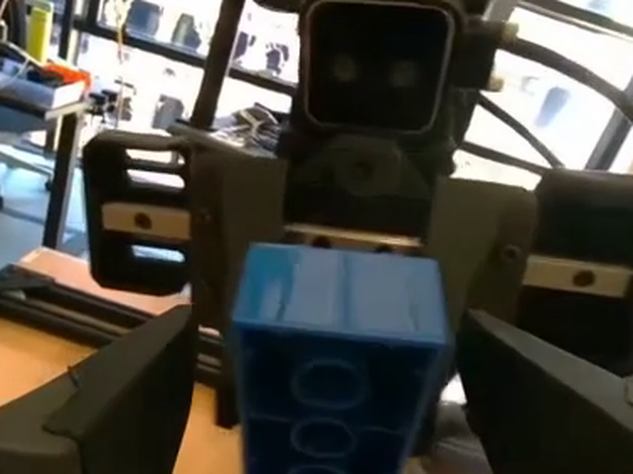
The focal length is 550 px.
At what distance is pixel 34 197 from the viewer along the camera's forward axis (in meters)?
2.899

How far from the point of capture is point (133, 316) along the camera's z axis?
655 mm

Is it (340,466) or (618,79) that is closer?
(340,466)

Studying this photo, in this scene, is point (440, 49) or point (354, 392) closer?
point (354, 392)

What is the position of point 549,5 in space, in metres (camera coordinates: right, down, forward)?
(1.365, -1.362, 3.281)

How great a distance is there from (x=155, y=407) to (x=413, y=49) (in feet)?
0.427

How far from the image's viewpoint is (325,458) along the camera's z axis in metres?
0.100

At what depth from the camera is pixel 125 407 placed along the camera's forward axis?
6.8 centimetres

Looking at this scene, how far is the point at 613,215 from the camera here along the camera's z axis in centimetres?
17.5

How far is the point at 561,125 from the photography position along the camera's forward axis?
11.546 ft

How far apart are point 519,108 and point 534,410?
12.290 ft

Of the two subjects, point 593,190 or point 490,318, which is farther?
point 593,190

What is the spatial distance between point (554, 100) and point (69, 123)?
2.842 metres

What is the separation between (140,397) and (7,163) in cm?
344.9

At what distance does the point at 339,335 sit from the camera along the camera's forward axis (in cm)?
8.4

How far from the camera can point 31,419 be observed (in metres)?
0.060

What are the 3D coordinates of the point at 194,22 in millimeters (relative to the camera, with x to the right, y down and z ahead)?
(-714, -1249, 3115)

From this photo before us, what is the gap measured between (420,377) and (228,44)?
42.40 inches

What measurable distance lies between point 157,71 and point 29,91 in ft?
4.978

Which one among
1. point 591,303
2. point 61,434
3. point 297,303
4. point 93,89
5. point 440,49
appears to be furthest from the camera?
point 93,89

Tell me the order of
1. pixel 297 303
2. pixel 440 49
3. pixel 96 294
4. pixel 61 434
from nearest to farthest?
pixel 61 434
pixel 297 303
pixel 440 49
pixel 96 294

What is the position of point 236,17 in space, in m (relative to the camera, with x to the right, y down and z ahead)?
(-0.157, -0.427, 1.046)

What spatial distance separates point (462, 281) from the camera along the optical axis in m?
0.168
